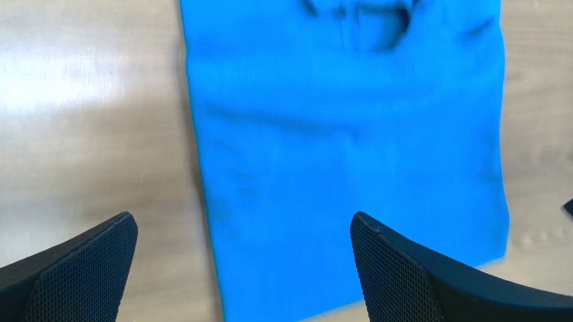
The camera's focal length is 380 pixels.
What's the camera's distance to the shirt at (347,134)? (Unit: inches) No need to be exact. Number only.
10
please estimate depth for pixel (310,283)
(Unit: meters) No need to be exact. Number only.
0.25
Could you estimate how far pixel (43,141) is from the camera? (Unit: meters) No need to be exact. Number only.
0.19
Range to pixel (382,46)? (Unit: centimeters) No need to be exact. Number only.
26
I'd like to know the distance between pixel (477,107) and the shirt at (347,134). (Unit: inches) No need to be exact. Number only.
4
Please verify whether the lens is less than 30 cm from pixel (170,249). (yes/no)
Yes.
